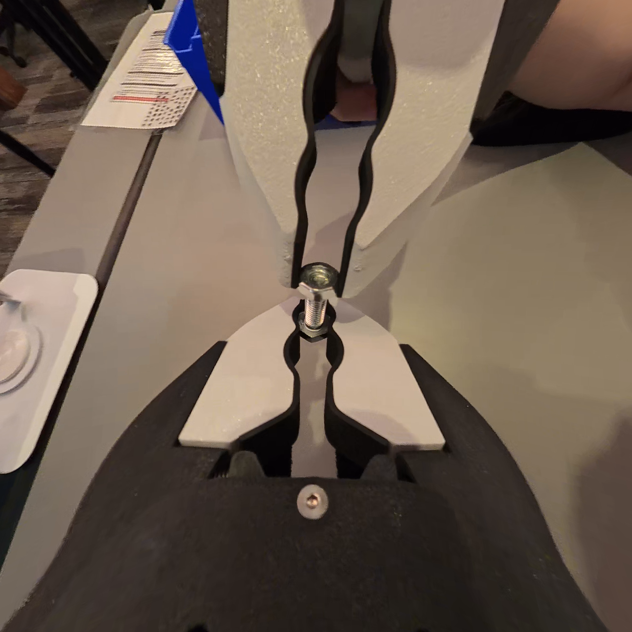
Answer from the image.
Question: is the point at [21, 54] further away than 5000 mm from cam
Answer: nope

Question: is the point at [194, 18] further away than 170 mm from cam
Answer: yep

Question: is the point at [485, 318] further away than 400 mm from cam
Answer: nope

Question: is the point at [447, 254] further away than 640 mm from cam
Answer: nope

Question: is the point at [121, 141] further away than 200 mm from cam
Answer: yep

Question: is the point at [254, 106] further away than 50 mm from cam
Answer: yep

